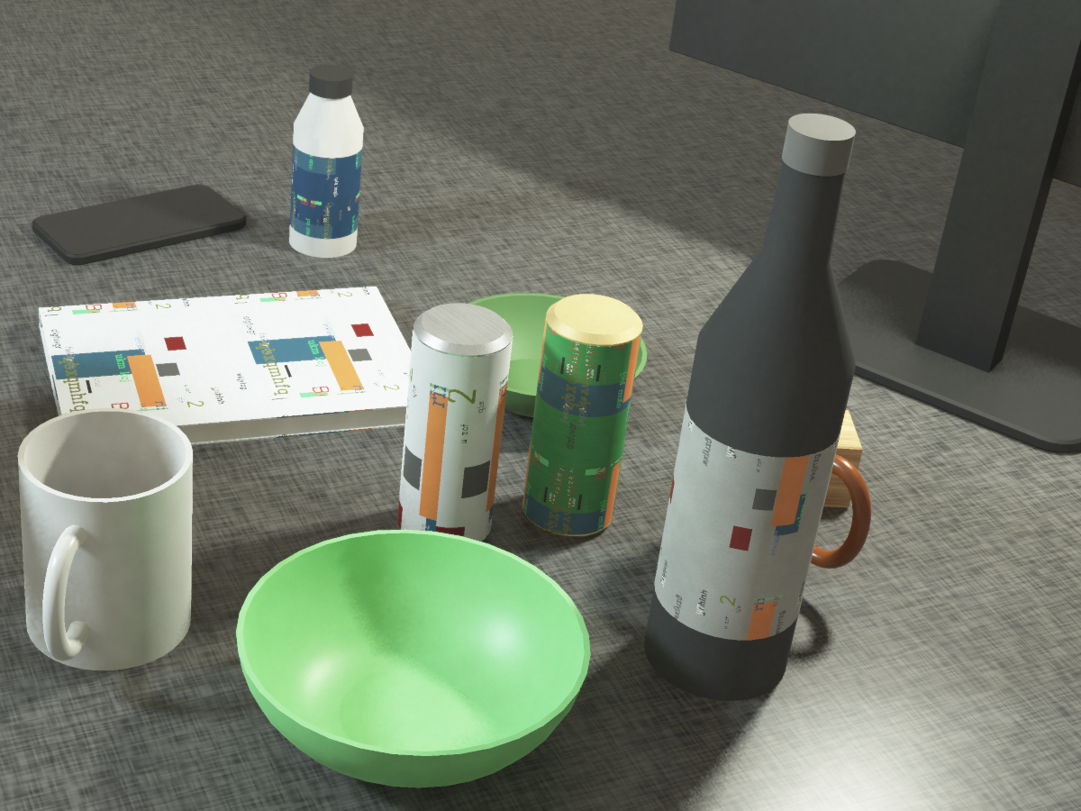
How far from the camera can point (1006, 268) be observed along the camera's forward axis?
1.20m

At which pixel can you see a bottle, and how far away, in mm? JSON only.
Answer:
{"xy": [758, 441], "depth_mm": 845}

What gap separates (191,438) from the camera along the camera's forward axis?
107.1 cm

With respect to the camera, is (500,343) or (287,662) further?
(500,343)

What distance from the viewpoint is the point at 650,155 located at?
4.964 ft

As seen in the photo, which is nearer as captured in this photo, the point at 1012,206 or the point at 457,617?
the point at 457,617

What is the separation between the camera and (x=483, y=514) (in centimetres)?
100.3

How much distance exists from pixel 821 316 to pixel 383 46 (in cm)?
92.2

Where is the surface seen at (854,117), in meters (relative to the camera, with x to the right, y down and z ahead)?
(0.284, -0.260, 1.636)

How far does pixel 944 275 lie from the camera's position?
4.016 ft

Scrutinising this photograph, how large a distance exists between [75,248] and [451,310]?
395 mm

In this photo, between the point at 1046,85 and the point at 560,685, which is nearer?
the point at 560,685

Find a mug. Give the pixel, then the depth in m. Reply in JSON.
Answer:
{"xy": [106, 541], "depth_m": 0.854}

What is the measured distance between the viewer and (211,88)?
153.3 cm

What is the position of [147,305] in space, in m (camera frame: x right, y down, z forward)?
(-0.256, -0.065, 1.177)

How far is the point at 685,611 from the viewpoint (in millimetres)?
908

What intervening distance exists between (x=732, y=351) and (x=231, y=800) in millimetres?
309

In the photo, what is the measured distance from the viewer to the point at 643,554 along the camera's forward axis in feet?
3.37

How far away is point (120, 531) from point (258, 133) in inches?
26.47
